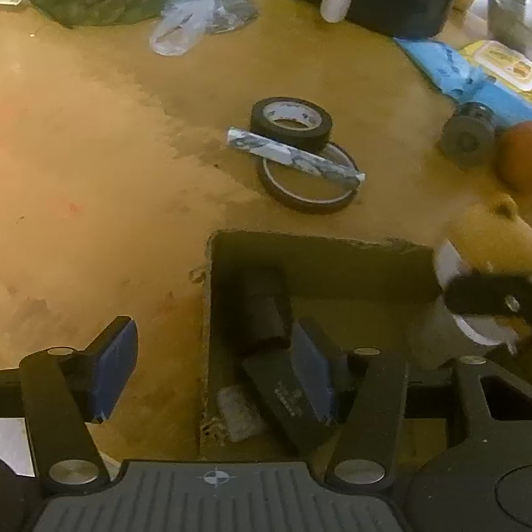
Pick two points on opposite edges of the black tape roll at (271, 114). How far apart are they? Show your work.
Real size ~ 7.2 cm
Opposite edges: (253, 107), (330, 134)
Apparent size = sqrt((330 - 253)**2 + (134 - 107)**2) = 82 px
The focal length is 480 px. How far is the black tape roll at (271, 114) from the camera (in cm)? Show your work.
Distance = focal length * real size / apparent size = 480 * 7.2 / 82 = 42.1 cm
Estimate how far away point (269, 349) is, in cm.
28.1
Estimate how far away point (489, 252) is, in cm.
18.9
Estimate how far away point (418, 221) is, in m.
0.40
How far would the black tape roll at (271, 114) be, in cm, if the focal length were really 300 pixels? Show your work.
Distance = focal length * real size / apparent size = 300 * 7.2 / 82 = 26.3 cm
